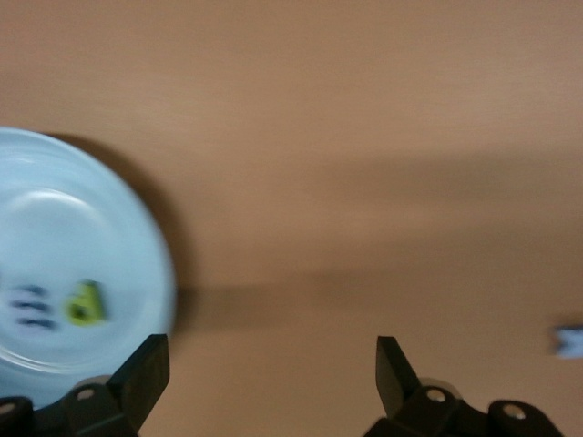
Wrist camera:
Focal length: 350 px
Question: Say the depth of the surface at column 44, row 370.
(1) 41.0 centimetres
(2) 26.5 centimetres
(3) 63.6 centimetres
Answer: (2) 26.5 centimetres

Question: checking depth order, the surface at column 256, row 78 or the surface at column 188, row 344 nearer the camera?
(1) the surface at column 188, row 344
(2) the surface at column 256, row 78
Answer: (2) the surface at column 256, row 78

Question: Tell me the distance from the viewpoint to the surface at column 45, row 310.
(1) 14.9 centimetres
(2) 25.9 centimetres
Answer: (2) 25.9 centimetres

